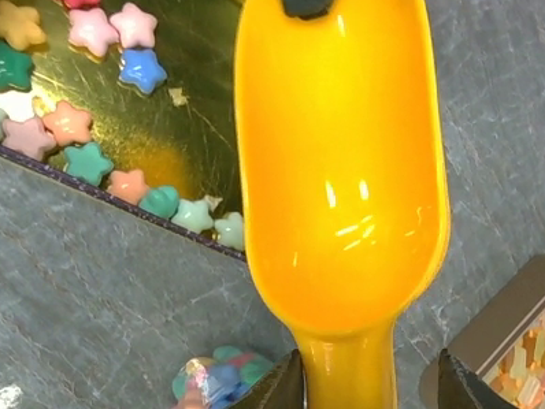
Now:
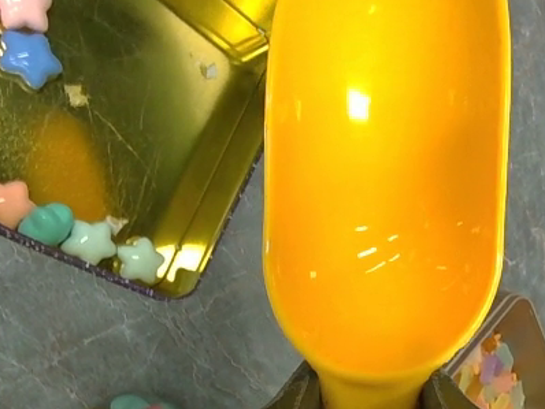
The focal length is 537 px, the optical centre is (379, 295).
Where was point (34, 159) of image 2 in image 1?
[148, 151]
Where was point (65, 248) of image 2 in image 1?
[173, 221]
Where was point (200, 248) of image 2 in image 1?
hidden
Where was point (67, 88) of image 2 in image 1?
[171, 91]
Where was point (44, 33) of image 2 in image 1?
[152, 48]
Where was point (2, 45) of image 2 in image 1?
[122, 62]
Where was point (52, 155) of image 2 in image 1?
[161, 147]
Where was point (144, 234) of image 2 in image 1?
[236, 210]
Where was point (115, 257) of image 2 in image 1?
[213, 229]
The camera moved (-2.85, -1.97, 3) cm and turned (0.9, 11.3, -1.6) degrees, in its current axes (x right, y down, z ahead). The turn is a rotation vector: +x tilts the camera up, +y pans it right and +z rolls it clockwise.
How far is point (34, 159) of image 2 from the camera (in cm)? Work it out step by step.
Same point in image 1: (148, 151)
Lens distortion: small
Without the rotation = (148, 151) rotated by (-0.9, -11.3, 1.6) degrees = (15, 135)
Parallax in y = 135 - 159 = -24 px
Pixels from centre = 135 - 295 = -160 px
Depth = (focal length × move down - pixels from centre × move ahead) / parallax = (537 × (-1.97) - (-160) × 3) / (-24) = (-1057.89 - (-480)) / (-24) = -577.89 / (-24) = 24.1 cm
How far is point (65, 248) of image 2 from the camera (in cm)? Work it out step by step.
Same point in image 1: (173, 221)
Lens distortion: small
Without the rotation = (173, 221) rotated by (-0.9, -11.3, 1.6) degrees = (43, 215)
Parallax in y = 215 - 248 = -33 px
Pixels from centre = 215 - 295 = -80 px
Depth = (focal length × move down - pixels from centre × move ahead) / parallax = (537 × (-1.97) - (-80) × 3) / (-33) = (-1057.89 - (-240)) / (-33) = -817.89 / (-33) = 24.8 cm
